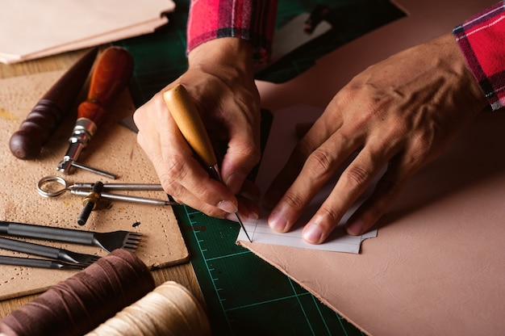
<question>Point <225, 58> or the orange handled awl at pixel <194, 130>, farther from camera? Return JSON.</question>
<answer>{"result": "point <225, 58>"}</answer>
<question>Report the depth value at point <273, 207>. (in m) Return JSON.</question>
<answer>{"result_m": 0.712}</answer>
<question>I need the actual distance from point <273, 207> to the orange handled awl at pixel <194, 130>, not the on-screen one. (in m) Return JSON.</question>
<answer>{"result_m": 0.105}</answer>
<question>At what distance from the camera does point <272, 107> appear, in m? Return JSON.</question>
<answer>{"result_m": 0.820}</answer>
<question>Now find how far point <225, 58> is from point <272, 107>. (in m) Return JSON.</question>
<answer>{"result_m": 0.089}</answer>
